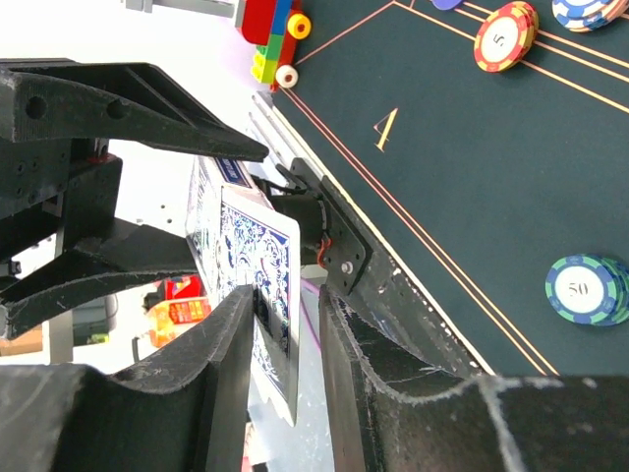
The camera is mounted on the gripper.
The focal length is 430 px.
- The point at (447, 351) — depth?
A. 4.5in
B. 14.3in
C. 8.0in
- B
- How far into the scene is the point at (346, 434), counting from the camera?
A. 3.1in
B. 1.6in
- A
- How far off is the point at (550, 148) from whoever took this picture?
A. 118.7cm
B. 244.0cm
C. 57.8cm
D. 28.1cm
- D
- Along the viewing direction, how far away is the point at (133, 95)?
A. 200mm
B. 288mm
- A
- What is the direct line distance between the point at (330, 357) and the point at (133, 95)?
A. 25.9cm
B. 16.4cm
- B
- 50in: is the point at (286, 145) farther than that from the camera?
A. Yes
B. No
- B
